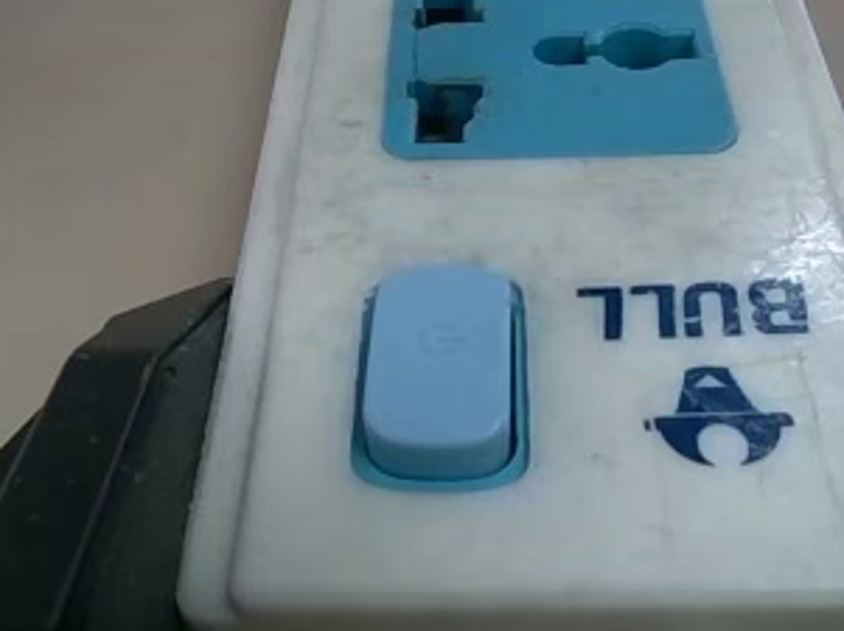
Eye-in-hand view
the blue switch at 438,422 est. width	1 cm
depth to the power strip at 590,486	8 cm
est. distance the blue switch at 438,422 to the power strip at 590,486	1 cm
